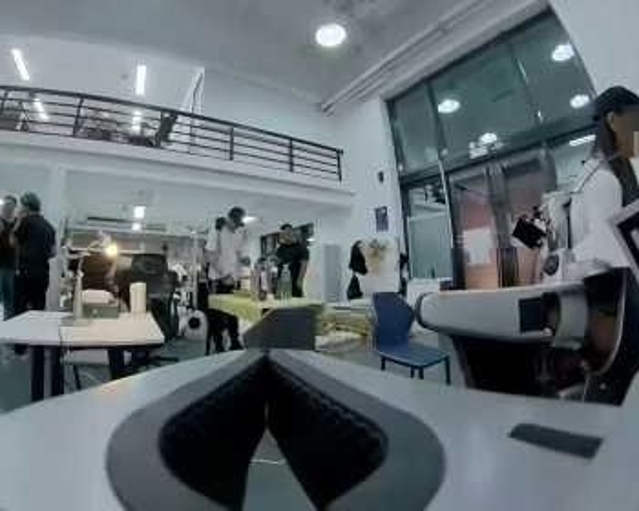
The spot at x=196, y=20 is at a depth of 3.51 meters.
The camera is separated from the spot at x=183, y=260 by 3.90 meters.
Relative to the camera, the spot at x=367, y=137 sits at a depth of 5.29 meters.
